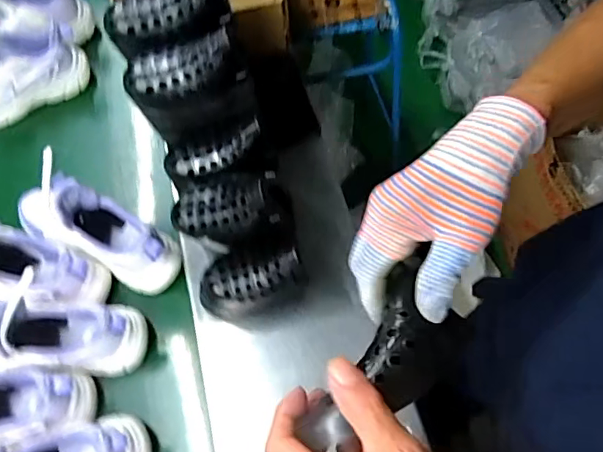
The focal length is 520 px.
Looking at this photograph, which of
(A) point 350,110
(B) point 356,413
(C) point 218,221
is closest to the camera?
(B) point 356,413

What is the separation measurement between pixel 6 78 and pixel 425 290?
2.502ft

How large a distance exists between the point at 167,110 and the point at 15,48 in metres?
0.36

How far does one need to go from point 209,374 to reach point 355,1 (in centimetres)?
87.4

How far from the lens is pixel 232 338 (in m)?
0.65

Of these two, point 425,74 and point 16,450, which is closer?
point 16,450

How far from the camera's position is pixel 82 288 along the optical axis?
64.4 centimetres

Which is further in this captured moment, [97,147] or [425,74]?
[425,74]

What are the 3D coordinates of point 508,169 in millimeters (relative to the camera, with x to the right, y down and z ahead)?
(133, -37, 332)

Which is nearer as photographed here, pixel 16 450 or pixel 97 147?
pixel 16 450

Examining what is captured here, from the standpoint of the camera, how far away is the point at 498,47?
4.858 feet

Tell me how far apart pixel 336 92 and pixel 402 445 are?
1279 millimetres

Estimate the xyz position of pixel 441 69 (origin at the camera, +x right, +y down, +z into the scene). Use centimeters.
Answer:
(44.9, -50.3, 165.8)

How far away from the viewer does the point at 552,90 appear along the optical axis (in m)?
0.34

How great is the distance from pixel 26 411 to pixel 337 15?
3.105 ft

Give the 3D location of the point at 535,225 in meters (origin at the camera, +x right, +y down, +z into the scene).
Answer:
(0.487, -0.001, 1.075)

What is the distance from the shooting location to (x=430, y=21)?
1822 mm

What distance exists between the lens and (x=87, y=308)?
62.3cm

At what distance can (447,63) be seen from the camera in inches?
63.90

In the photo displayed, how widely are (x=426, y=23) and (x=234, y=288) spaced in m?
1.55

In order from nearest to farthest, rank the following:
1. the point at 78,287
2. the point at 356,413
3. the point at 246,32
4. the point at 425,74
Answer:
the point at 356,413, the point at 78,287, the point at 246,32, the point at 425,74

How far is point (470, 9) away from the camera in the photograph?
5.639 ft

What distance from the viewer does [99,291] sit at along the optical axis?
2.135ft
